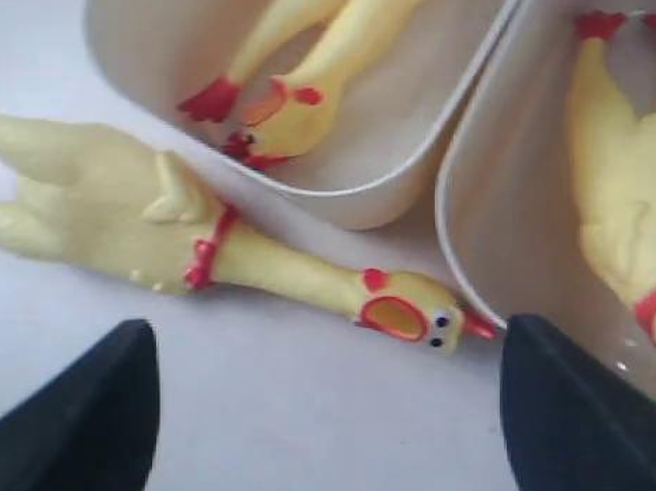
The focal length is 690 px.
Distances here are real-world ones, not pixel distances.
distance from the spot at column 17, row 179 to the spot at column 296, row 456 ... 22 centimeters.
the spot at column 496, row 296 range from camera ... 40 centimeters.
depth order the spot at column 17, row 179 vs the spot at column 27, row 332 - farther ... The spot at column 27, row 332.
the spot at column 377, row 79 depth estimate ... 43 centimeters.
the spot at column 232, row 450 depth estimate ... 42 centimeters.
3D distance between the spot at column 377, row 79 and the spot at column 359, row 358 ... 17 centimeters.
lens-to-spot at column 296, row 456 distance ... 41 centimeters.
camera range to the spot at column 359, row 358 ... 41 centimeters.
